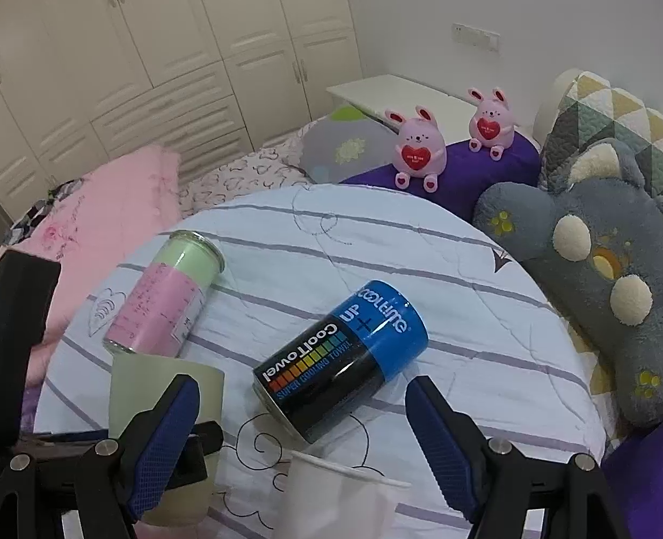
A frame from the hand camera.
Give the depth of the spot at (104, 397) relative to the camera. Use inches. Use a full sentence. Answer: The estimated depth of the spot at (104, 397) from the camera is 10 inches.
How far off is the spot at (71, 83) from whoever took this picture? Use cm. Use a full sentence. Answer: Along the camera's viewing axis, the spot at (71, 83) is 110 centimetres out.
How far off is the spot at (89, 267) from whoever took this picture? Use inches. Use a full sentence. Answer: Along the camera's viewing axis, the spot at (89, 267) is 27 inches out.
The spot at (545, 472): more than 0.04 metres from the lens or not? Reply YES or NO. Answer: YES
